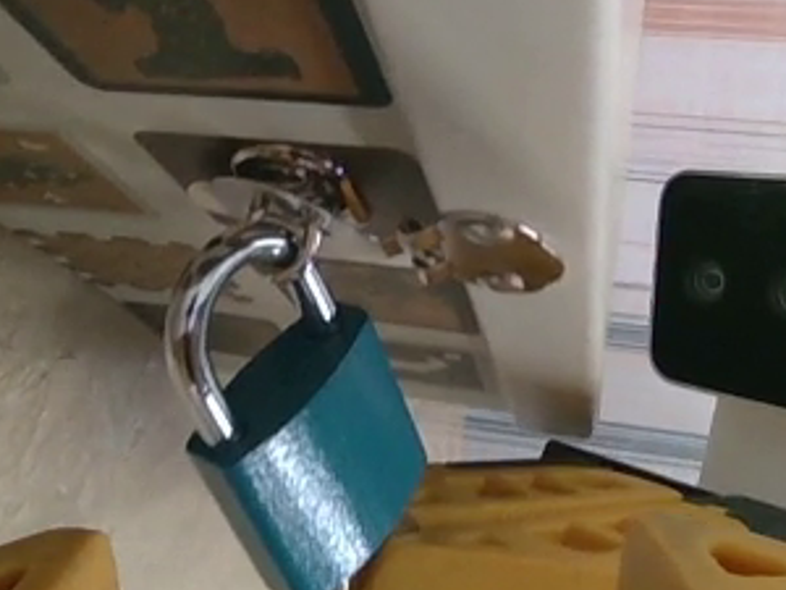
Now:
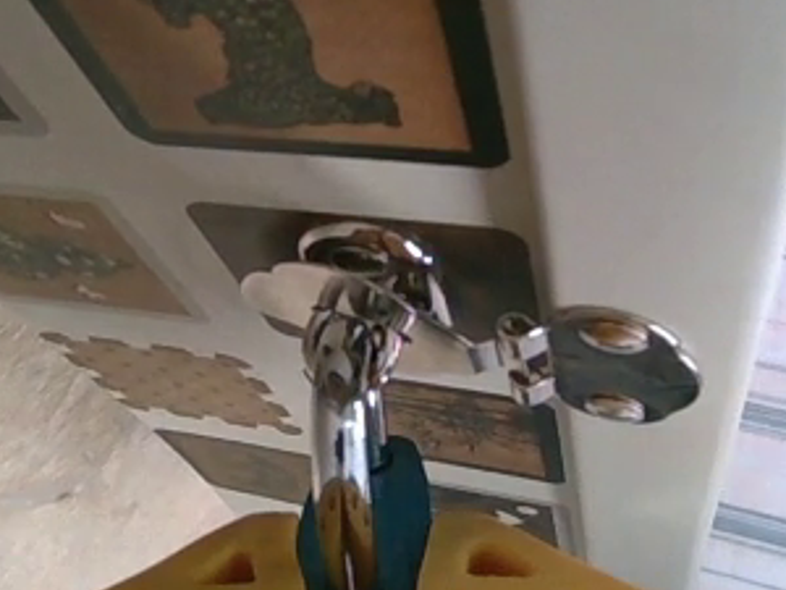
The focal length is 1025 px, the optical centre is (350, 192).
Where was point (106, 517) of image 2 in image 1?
hidden
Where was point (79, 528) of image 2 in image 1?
hidden
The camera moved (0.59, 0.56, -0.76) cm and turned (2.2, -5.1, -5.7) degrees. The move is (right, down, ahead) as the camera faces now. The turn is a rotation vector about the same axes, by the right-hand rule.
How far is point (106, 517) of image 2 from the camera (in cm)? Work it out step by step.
In image 1: hidden, so can't triangulate
Depth ≈ 18.5 cm
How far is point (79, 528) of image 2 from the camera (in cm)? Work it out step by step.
In image 1: hidden, so can't triangulate
Depth ≈ 17.8 cm
